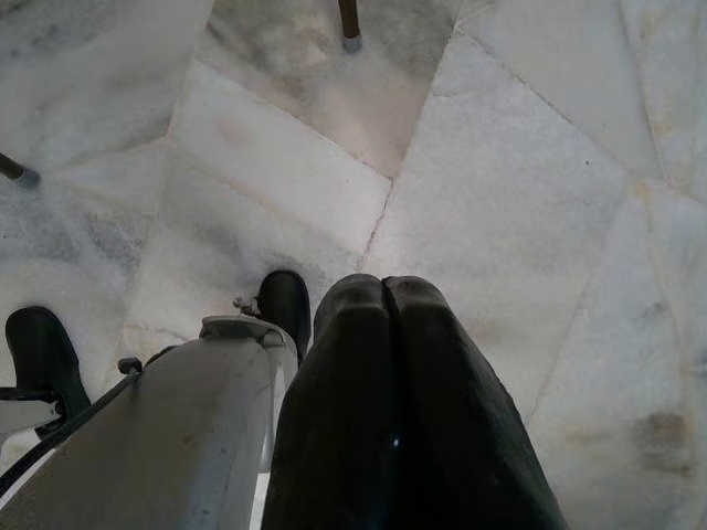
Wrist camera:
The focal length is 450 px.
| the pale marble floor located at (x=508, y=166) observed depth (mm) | 641 |
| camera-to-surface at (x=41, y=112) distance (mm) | 594 |
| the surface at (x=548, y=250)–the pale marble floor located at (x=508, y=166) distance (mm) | 137 |
